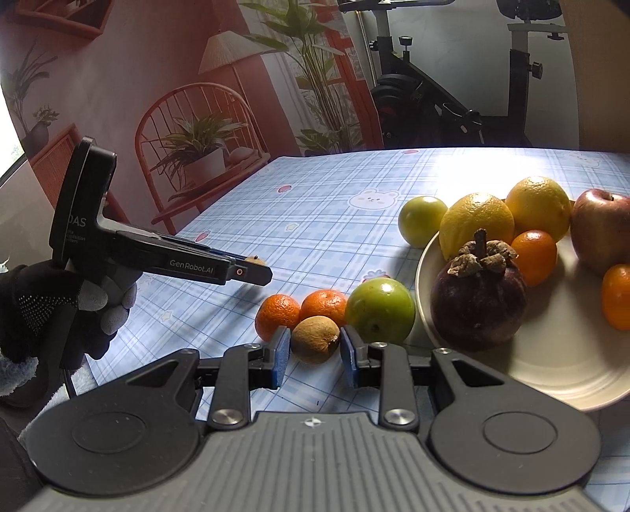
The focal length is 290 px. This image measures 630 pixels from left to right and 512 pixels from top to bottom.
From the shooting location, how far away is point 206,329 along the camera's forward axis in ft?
0.874

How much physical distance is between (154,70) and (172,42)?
0.355 ft

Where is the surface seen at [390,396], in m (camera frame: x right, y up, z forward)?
(0.019, -0.033, 0.066)

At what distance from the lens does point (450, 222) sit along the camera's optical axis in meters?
0.188

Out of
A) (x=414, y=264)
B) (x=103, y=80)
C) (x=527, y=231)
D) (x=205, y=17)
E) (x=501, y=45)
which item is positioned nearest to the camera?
(x=527, y=231)

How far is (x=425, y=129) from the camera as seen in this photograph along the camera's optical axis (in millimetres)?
1041

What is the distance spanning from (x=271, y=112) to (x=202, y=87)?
25.4 centimetres

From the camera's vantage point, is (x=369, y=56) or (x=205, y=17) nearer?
(x=205, y=17)

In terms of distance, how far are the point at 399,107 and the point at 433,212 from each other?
105.9 centimetres

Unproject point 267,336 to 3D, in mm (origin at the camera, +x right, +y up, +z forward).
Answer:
(-32, -53, 202)

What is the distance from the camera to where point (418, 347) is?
6.77 inches

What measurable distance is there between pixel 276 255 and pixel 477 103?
1.230 metres

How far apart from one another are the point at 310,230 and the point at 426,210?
0.491 ft

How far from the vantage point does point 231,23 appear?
27.77 inches

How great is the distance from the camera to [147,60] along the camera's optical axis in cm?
63.4

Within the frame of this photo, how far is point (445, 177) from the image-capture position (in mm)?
339

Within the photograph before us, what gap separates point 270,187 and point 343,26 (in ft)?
2.877

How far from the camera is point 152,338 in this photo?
11.24 inches

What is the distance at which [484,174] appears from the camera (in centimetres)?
31.5

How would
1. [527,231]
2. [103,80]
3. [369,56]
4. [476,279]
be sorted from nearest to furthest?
[476,279] < [527,231] < [103,80] < [369,56]

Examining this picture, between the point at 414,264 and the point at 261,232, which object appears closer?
the point at 414,264

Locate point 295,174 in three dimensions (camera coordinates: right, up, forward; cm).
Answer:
(-3.1, 16.0, 52.9)

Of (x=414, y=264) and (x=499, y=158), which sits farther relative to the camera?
(x=499, y=158)
